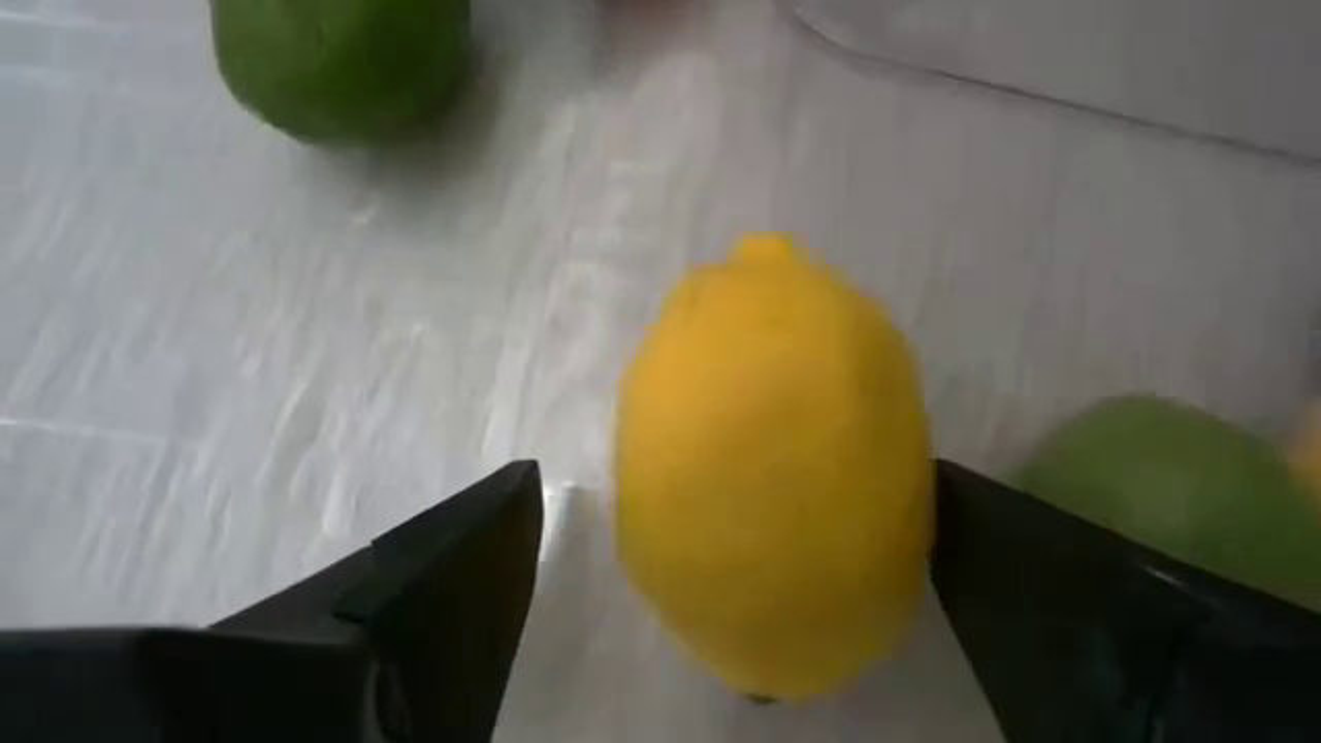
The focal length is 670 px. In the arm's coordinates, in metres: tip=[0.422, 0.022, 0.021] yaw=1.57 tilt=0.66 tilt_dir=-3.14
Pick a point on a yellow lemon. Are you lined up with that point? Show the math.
Yellow lemon: at (775, 465)
Going straight down, the gripper lands at: (728, 494)
Error right in the image ≈ 0.003 m
Error up in the image ≈ 0.000 m
Image right, in the arm's axes = (cos(yaw), sin(yaw)) = (cos(1.57), sin(1.57)) = (0.001, 1.000)
Image up, in the arm's axes = (-sin(yaw), cos(yaw)) = (-1.000, 0.001)
Move = error right × image right + error up × image up = 0.003 × (0.001, 1.000) + 0.000 × (-1.000, 0.001) = (0.000, 0.003) m
New position = tip + move = (0.422, 0.022) + (0.000, 0.003) = (0.422, 0.025) m
Length of the move = √(0.000² + 0.003²) = 0.003 m
Lined up (within 0.02 m)? 0.003 < 0.02, so yes
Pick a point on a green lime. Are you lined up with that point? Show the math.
Green lime: at (339, 60)
Going straight down, the gripper lands at: (728, 494)
Error right in the image ≈ -0.070 m
Error up in the image ≈ 0.077 m
Image right, in the arm's axes = (cos(yaw), sin(yaw)) = (cos(1.57), sin(1.57)) = (0.001, 1.000)
Image up, in the arm's axes = (-sin(yaw), cos(yaw)) = (-1.000, 0.001)
Move = error right × image right + error up × image up = -0.070 × (0.001, 1.000) + 0.077 × (-1.000, 0.001) = (-0.077, -0.070) m
New position = tip + move = (0.422, 0.022) + (-0.077, -0.070) = (0.345, -0.048) m
Length of the move = √((-0.077)² + (-0.070)²) = 0.104 m
Lined up (within 0.02 m)? 0.104 ≥ 0.02, so no
